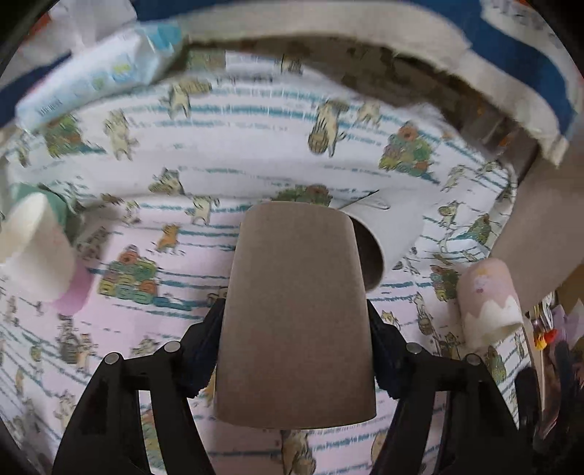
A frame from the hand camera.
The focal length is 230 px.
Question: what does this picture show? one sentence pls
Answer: A black gripper has a brownish tapered object between its fingers above an animal-print cloth with several cup-like items scattered on it.

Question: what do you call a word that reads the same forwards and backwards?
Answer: It's called a palindrome.

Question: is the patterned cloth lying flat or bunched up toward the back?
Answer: bunched up toward the back

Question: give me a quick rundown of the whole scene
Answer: A black two-fingered gripper reaches in over a white cloth printed with small animals and trees, with a brownish tapered object between its fingers. Several cup-like items lie around on the cloth, including whitish ones and a pinkish one on the right. The cloth rises in folds at the back, with a pale packet resting on it at the upper left.

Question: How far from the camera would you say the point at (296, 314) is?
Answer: Roughly 0.084 m

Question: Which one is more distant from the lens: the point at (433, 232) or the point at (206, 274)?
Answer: The point at (433, 232)

